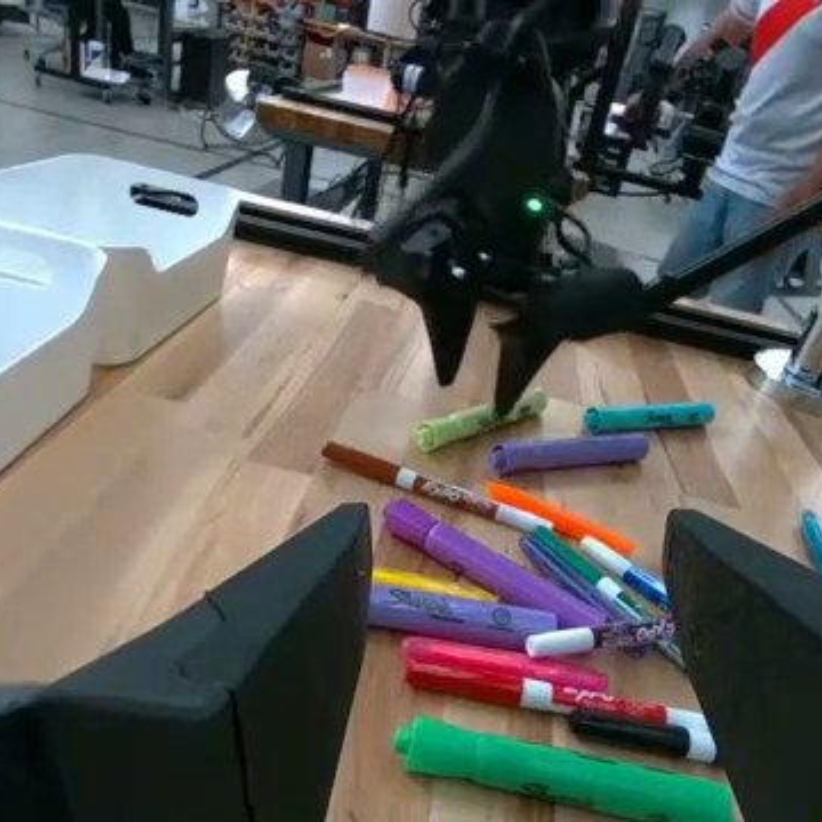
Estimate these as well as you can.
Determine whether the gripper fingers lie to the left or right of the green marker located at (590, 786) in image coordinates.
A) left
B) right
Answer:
A
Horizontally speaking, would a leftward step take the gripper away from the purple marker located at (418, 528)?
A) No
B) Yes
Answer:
A
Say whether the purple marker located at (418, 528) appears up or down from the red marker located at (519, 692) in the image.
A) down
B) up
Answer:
B
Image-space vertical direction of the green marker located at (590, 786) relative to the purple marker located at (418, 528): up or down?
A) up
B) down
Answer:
B
